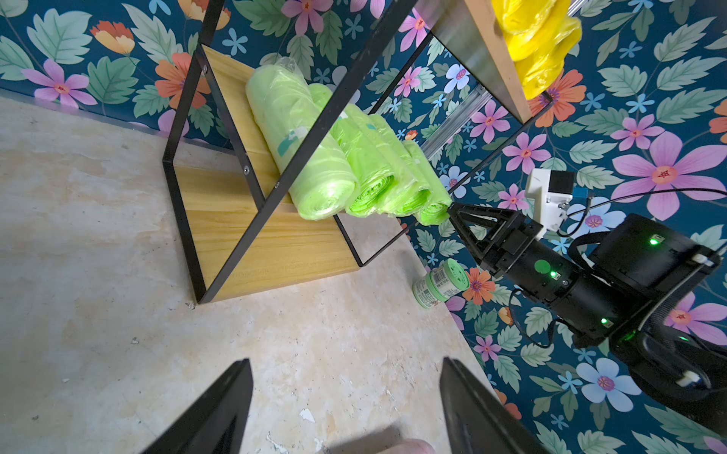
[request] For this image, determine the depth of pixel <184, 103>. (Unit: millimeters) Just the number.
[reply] 308
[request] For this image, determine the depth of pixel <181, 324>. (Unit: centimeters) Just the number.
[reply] 26.8
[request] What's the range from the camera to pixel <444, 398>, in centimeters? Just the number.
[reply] 9.5
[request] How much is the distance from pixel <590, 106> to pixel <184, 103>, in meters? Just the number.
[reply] 0.760
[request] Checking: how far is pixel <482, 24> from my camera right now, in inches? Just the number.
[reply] 6.3
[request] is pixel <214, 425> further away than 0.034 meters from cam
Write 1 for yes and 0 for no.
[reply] 1
